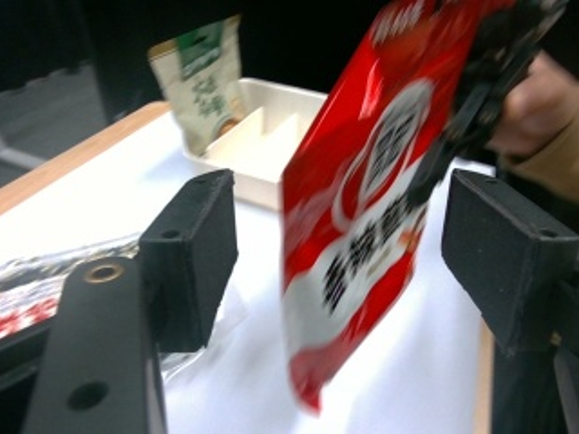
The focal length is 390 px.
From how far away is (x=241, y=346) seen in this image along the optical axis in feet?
1.08

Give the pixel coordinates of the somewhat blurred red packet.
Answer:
(368, 226)

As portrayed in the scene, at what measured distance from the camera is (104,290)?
2.78 inches

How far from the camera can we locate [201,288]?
3.25 inches

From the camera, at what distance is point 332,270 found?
7.47 inches

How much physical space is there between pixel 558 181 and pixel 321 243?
0.26 m

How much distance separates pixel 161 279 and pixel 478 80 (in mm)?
240

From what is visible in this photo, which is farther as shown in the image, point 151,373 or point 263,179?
point 263,179

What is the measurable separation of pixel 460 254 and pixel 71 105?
243.3 cm

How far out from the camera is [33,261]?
379 mm

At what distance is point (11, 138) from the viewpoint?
1868 millimetres

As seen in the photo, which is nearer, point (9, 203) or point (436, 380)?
point (436, 380)

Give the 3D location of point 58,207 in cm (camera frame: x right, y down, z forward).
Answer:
(-26.0, -1.1, 46.2)

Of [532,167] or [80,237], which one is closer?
[532,167]

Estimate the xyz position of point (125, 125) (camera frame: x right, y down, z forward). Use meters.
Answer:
(-0.264, -0.148, 0.656)

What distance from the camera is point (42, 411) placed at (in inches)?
1.96

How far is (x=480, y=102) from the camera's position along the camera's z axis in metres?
0.23

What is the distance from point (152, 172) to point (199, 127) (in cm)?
10.3
